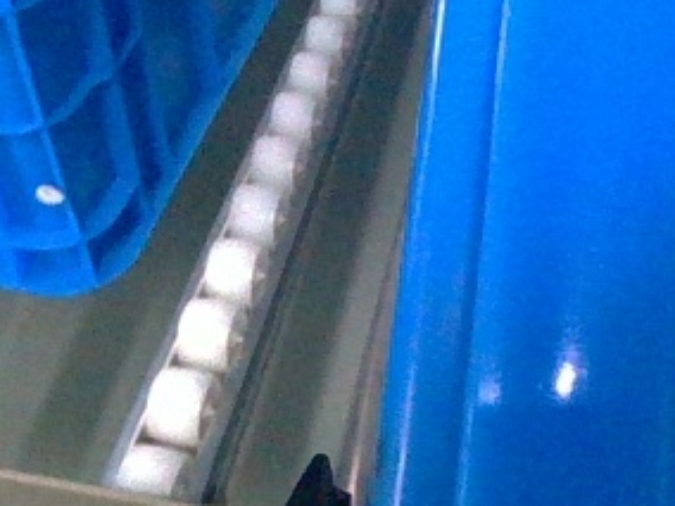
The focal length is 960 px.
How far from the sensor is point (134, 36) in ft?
1.266

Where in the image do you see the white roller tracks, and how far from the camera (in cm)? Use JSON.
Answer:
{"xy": [241, 260], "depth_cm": 42.7}

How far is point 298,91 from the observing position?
20.37 inches

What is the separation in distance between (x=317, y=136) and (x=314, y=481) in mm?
413

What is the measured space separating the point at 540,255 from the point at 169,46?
37.2 centimetres

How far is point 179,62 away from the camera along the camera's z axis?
1.418 ft

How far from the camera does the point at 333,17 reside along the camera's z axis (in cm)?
55.9

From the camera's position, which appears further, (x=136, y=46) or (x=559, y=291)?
(x=136, y=46)

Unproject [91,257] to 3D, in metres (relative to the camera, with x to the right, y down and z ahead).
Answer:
(-0.097, 0.002, 0.385)

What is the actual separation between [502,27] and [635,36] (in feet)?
0.035

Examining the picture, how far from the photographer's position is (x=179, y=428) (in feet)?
1.220

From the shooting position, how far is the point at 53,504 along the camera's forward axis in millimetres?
353

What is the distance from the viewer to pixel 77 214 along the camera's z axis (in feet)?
1.218

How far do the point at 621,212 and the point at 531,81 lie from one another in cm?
1.3

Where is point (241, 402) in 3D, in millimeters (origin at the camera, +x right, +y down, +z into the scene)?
(-39, 61, 394)

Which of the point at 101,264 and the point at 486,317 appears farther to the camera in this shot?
the point at 101,264

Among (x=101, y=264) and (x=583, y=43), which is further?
(x=101, y=264)

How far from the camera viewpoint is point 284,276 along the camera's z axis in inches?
17.48
